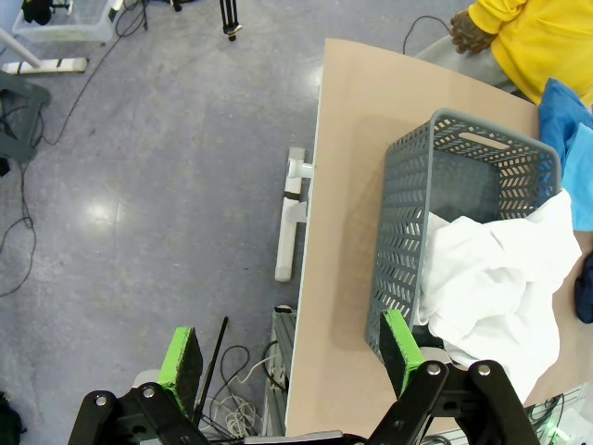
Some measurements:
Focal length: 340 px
Input: Let me know the depth of the point at (88, 241). Roughly is fine.
Output: It's about 1181 mm away.
Input: What depth does the camera see the point at (537, 273) at? Roughly is fine.
Output: It's roughly 331 mm from the lens.
Input: Find the distance between the point at (293, 176) and the camera. Roughly is fine.
Output: Somewhere near 1256 mm.
Input: The point at (455, 43) is less than 310 mm from camera, true? Answer yes or no.
Output: no
Input: Compute the depth of the point at (55, 17) in camera coordinates. Roughly is fine.
Output: Maybe 1076 mm.
Input: Is the point at (66, 413) in excess of 620 mm from the lens? Answer yes or no.
Output: yes
